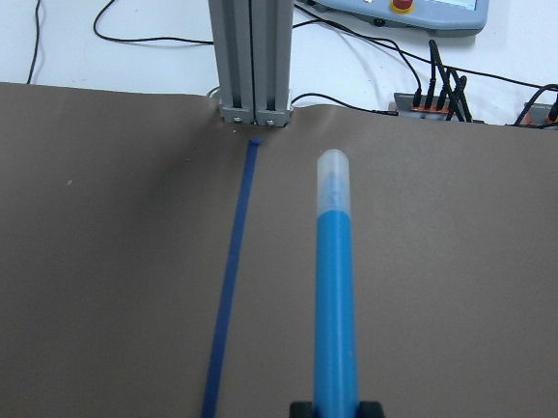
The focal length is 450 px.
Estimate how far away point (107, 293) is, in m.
0.361
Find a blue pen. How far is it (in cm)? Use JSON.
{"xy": [336, 388], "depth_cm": 14.7}
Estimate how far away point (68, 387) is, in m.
0.326
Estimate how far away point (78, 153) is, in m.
0.425
